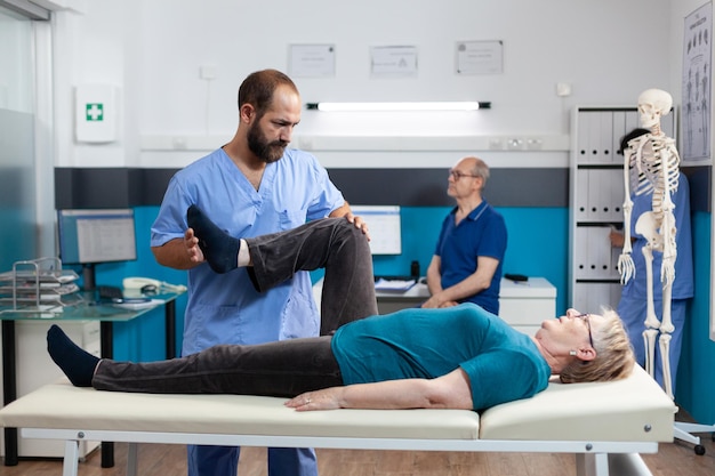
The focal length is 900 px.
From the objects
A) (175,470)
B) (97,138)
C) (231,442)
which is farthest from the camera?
(97,138)

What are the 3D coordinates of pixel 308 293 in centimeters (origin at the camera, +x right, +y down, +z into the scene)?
(-14, 17, 267)

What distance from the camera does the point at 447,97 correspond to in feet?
15.5

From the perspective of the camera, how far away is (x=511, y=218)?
4.72 m

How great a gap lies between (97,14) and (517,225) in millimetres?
2392

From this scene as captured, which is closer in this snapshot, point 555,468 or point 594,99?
point 555,468

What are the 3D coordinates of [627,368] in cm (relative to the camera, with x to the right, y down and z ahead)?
(70, 34, 231)

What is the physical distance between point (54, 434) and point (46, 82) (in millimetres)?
2699

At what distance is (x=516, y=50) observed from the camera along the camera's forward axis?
468cm

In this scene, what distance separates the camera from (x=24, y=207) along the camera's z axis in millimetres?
4250

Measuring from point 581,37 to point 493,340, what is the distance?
2.90 metres

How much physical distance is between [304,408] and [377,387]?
180 mm

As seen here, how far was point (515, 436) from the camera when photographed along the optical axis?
203 cm

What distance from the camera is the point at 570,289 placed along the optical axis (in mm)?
4656

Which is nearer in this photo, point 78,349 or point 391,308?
point 78,349

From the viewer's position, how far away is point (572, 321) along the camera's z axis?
237 centimetres

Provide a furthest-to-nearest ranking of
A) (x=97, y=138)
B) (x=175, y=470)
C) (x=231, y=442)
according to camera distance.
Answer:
(x=97, y=138) > (x=175, y=470) > (x=231, y=442)

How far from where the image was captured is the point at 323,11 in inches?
187

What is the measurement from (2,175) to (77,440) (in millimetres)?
2246

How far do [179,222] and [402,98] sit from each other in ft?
7.99

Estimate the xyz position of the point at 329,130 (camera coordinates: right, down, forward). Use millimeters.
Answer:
(-149, -570, 4777)

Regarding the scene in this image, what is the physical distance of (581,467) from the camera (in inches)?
98.3
